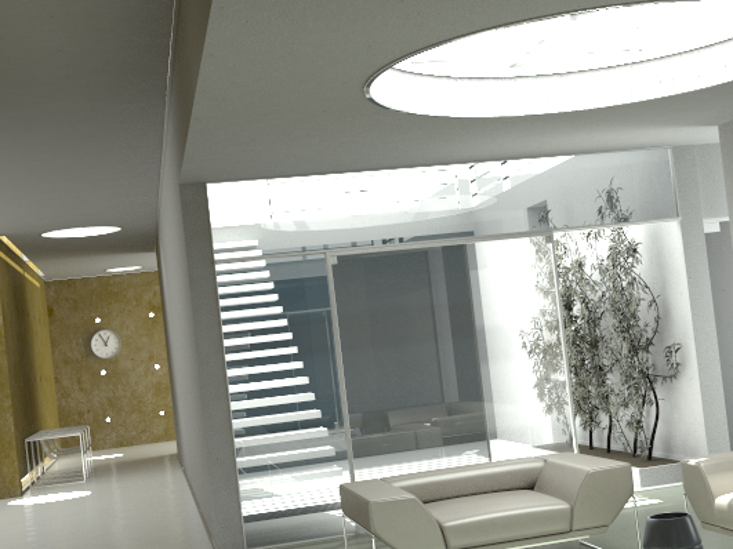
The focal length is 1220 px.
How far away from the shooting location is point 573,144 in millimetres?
9091

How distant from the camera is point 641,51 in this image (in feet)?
24.4

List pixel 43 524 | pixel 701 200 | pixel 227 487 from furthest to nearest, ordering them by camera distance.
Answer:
pixel 43 524, pixel 701 200, pixel 227 487

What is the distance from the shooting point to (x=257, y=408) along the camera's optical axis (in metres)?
9.01

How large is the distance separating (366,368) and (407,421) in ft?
1.66

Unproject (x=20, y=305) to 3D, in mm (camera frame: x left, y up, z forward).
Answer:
(5018, -457, 18158)

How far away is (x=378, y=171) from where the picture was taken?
931 cm

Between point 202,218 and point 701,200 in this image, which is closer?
point 202,218

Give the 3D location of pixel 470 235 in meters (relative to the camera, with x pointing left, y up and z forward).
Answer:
(-0.80, 0.30, 9.40)

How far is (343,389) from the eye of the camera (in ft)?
29.8

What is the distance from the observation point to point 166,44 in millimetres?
7450

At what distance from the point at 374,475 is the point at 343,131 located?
2.82 meters

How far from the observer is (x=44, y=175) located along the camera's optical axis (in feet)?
38.4

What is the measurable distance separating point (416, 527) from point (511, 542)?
530 millimetres

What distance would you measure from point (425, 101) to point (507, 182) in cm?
238

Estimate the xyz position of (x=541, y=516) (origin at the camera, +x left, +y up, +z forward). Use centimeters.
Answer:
(-94, -130, 648)

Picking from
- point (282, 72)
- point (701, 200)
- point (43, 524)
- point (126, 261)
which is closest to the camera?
point (282, 72)

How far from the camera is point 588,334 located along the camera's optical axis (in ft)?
39.4

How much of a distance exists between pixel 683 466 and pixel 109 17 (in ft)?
12.9

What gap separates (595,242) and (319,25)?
235 inches

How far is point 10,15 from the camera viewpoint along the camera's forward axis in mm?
6568

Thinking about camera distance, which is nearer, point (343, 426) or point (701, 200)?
point (343, 426)

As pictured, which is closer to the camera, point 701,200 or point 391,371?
point 391,371
